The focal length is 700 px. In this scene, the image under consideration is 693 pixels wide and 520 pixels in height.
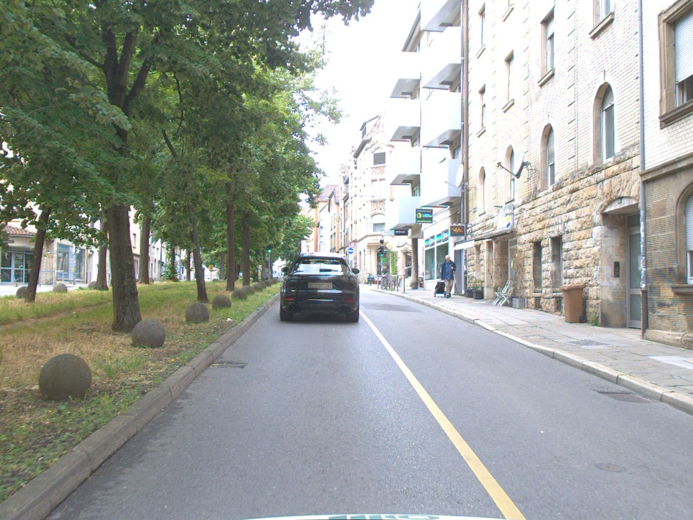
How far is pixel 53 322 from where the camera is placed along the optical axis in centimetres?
1415

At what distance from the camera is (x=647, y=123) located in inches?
560

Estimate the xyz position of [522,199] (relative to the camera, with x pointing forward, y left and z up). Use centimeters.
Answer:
(2315, -585, 192)

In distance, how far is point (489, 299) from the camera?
27.7 m

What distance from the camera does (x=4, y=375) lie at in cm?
753

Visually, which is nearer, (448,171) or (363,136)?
(448,171)

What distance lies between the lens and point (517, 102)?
24.1m

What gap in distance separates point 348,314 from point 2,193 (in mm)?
8453

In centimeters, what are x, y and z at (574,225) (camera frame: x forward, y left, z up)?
(1858, -605, 86)

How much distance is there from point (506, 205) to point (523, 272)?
3.50m

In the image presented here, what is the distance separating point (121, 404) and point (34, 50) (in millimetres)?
3501

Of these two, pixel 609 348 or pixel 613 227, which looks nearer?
pixel 609 348

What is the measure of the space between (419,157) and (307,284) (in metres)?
28.4

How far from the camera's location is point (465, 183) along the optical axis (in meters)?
31.2

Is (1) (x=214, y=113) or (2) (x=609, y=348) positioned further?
(1) (x=214, y=113)

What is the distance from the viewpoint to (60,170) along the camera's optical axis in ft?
33.0

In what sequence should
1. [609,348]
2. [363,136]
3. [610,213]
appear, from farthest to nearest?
[363,136] > [610,213] > [609,348]

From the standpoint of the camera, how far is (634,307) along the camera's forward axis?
16669 mm

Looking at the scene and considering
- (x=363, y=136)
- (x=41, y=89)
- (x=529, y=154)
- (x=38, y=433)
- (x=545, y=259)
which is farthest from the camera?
(x=363, y=136)

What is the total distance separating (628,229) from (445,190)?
1520 cm

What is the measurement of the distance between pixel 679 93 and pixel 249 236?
938 inches

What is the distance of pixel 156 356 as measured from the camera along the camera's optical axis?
9629 mm

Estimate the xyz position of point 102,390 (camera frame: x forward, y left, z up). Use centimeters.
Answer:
(732, 255, -130)
